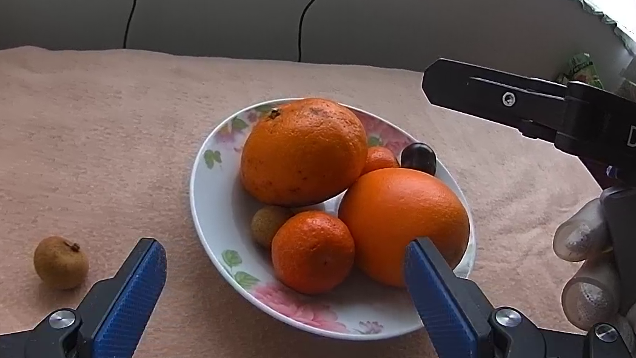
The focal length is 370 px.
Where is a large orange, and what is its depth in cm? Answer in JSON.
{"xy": [304, 151], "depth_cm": 18.8}
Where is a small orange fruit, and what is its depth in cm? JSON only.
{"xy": [314, 250], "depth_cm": 16.7}
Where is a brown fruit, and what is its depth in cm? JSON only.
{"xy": [61, 264], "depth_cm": 15.2}
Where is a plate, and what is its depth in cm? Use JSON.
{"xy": [361, 307], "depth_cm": 17.5}
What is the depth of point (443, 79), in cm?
13.5
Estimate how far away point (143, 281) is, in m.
0.096
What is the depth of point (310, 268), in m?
0.166
